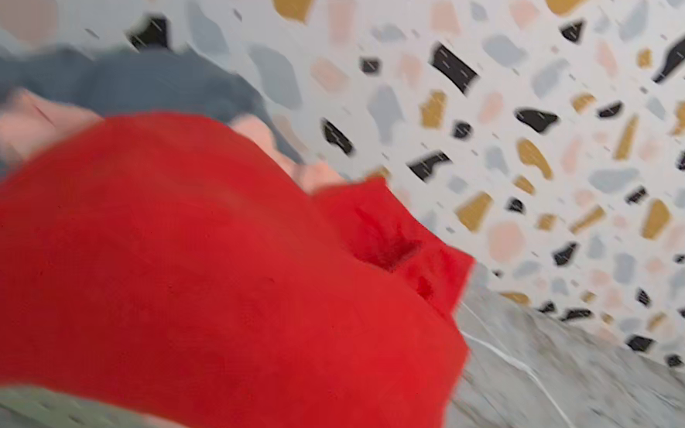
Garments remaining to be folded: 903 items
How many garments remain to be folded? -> There are 903 items remaining to be folded.
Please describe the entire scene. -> A large piece of red fabric occupies the left and centre of the view, with pink and blue-grey material behind it and a pale green item at the lower left edge. The background consists of a white surface with black, mustard, pink and grey terrazzo-style shapes, next to a grey marbled surface. A thin white cord lies on the marbled surface.
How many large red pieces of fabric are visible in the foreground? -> One.
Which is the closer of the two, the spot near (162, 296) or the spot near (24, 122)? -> the spot near (162, 296)
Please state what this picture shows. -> The picture shows a red cloth in front of blue-grey and pink fabric, with a terrazzo-patterned surface and a grey marbled surface behind.
